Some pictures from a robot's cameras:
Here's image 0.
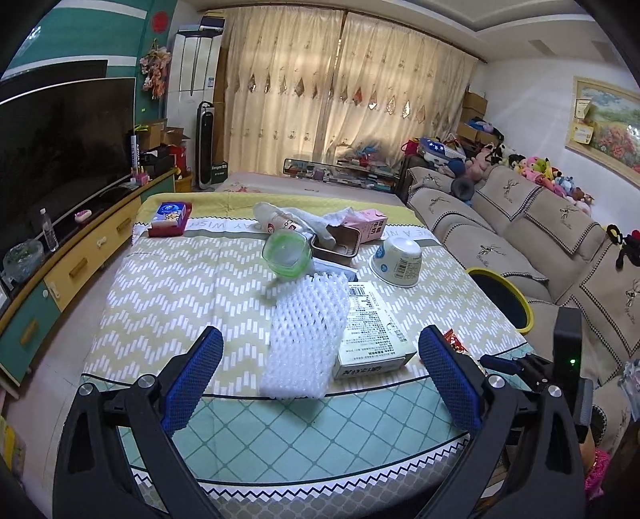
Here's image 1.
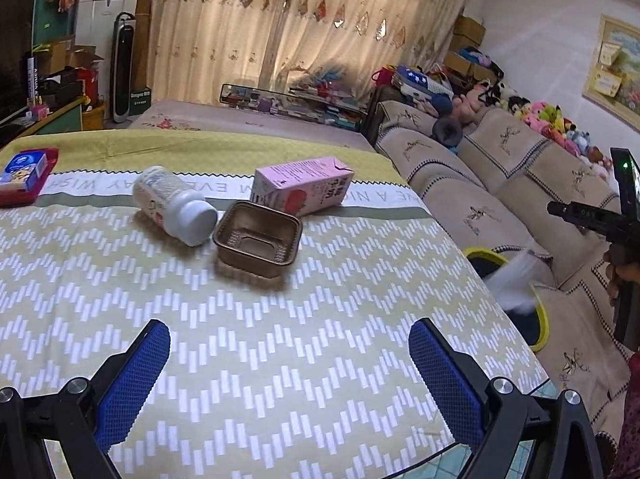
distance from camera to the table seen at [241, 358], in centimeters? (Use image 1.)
19.8

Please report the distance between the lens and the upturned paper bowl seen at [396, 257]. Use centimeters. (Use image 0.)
37.5

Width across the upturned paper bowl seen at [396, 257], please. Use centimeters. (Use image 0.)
8.3

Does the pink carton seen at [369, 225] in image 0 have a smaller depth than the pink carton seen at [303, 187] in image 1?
no

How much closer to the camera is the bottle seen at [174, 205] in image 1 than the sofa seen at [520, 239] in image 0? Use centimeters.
115.7

